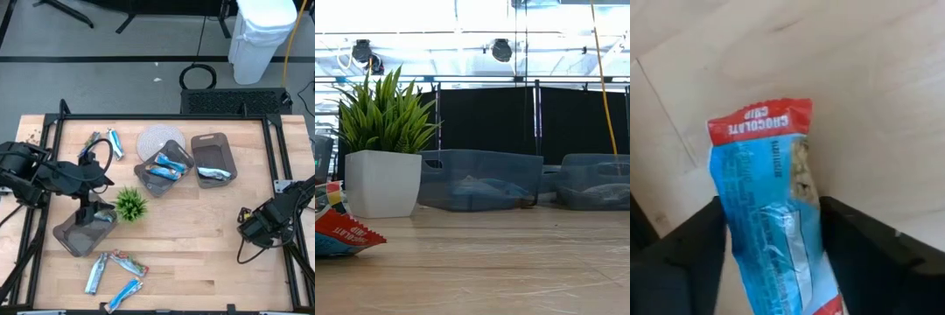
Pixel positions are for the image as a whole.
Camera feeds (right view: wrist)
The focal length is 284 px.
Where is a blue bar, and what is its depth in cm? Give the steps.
Position in the image: (766, 206)
Opposite edges: (726, 219), (819, 205)
Apparent span = √((819 − 726)² + (219 − 205)²) = 94 px
True span ≈ 3.0 cm
Depth = focal length × true span / apparent span = 284 × 3.0 / 94 = 9.1 cm
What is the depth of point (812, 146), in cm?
10.4
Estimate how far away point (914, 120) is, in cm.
9.3
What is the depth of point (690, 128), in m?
0.111
